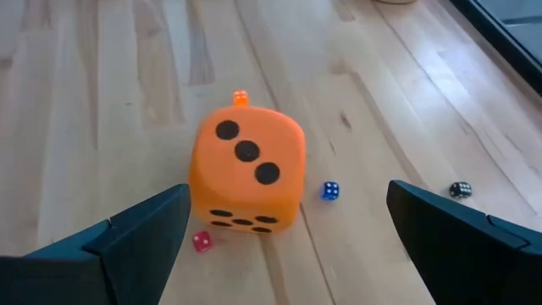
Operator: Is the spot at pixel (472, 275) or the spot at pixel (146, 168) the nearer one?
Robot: The spot at pixel (472, 275).
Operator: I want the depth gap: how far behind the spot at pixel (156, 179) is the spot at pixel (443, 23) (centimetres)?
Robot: 16.2 centimeters.
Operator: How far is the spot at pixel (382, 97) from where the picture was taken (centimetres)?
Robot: 33.4 centimeters.
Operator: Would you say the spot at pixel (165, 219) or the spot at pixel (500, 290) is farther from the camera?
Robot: The spot at pixel (165, 219).
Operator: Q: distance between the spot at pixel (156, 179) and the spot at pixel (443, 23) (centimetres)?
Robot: 46.6 centimeters.
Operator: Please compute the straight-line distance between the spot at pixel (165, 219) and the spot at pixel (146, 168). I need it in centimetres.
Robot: 19.8 centimeters.
